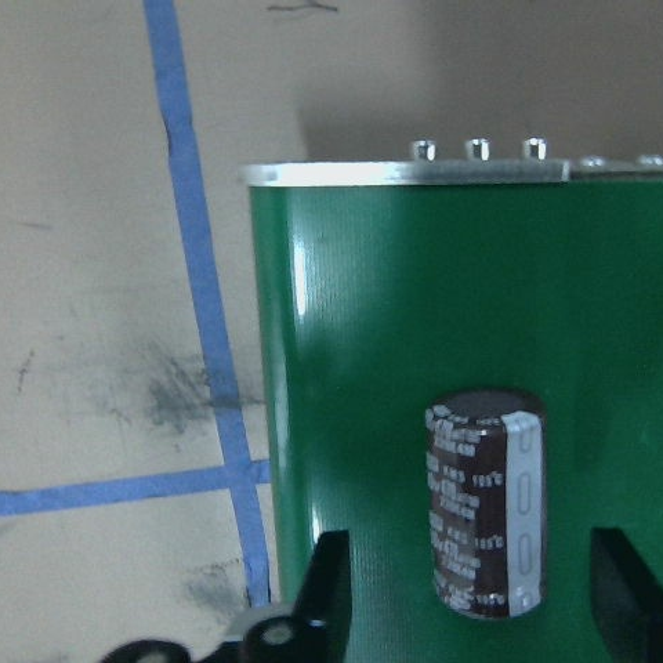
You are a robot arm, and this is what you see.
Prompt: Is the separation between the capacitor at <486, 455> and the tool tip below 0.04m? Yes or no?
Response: Yes.

